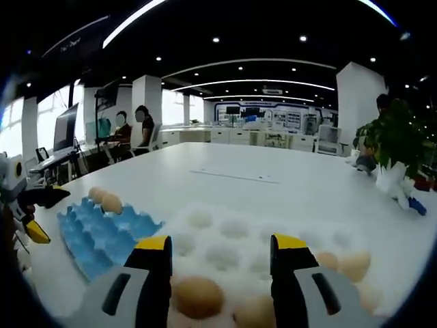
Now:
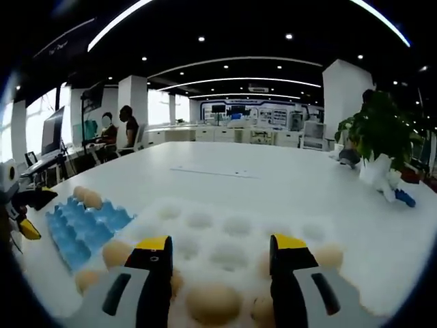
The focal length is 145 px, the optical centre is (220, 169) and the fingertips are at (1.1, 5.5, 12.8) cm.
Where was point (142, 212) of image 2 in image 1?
[171, 220]
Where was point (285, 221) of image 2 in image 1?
[305, 226]
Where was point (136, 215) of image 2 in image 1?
[165, 223]
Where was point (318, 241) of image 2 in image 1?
[343, 247]
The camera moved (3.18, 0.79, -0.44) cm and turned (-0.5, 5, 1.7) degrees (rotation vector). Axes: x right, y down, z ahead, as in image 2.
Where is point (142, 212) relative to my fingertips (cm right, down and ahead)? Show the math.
In image 1: (171, 220)
Lens distortion: too large to triangulate
Depth by eye ≈ 19.7 cm
Right of the camera ≈ -12.4 cm
Down from the camera ≈ 6.8 cm
From the fingertips = (right, down, depth) − fingertips = (-12.4, 6.8, 19.7) − (1.1, 5.5, 12.8) = (-13.5, 1.3, 6.9) cm
Between the fingers? no
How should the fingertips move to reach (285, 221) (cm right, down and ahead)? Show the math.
In image 1: (305, 226)
Lens distortion: too large to triangulate
Depth by eye ≈ 18.5 cm
Right of the camera ≈ 9.4 cm
Down from the camera ≈ 7.4 cm
From the fingertips = (right, down, depth) − fingertips = (9.4, 7.4, 18.5) − (1.1, 5.5, 12.8) = (8.3, 1.9, 5.7) cm
Between the fingers? no
